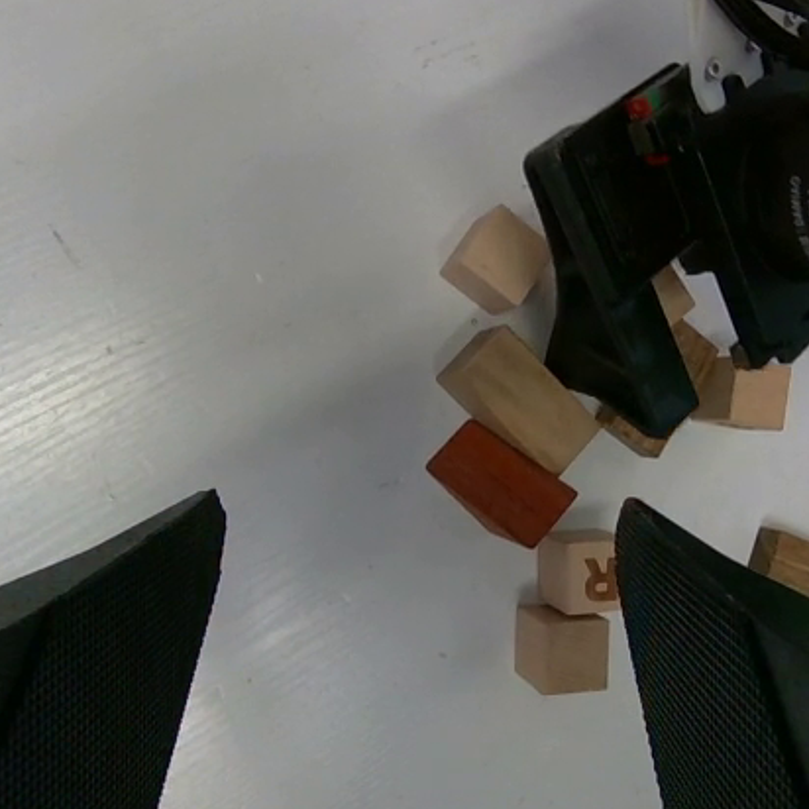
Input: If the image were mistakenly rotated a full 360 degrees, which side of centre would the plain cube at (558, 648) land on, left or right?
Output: right
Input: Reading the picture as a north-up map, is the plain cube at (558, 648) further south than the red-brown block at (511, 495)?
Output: yes
